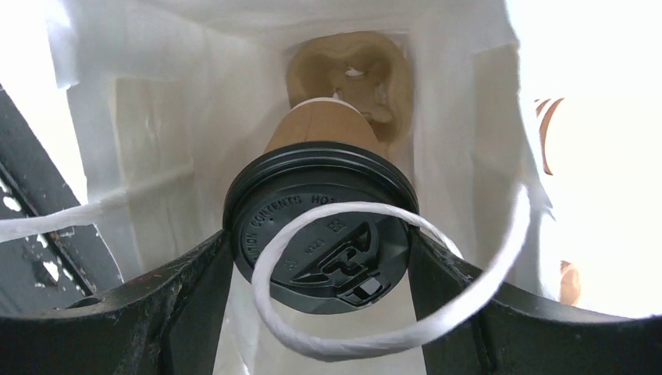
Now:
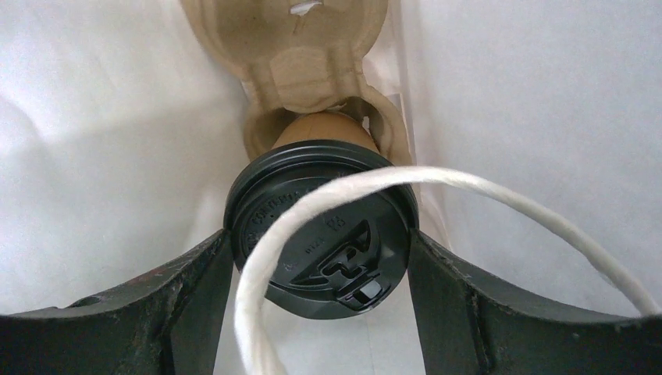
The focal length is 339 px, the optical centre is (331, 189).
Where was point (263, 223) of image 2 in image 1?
moved
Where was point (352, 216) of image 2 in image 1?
moved
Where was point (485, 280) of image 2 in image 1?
on the gripper
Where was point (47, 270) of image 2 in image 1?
hidden
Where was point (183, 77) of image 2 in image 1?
hidden
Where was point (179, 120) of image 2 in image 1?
hidden
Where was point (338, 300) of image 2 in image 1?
moved
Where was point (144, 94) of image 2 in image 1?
hidden
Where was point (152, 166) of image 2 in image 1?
hidden
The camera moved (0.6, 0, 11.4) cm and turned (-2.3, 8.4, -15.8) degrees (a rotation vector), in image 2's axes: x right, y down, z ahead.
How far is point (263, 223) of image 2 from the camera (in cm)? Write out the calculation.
In image 1: it moved, so can't triangulate
Depth by eye ≈ 12.6 cm
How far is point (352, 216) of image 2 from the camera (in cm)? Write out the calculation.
In image 1: it moved, so can't triangulate
Depth by eye ≈ 12.4 cm
